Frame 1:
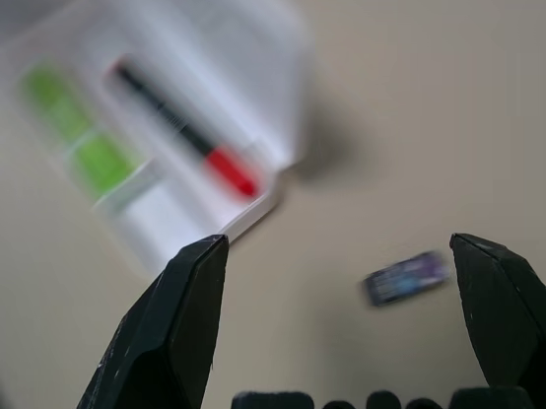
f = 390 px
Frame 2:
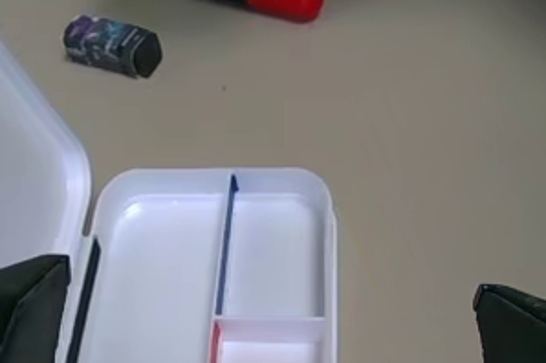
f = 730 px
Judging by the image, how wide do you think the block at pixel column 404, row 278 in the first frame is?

about 1.8 cm

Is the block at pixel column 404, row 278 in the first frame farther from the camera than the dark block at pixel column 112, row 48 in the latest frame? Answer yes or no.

no

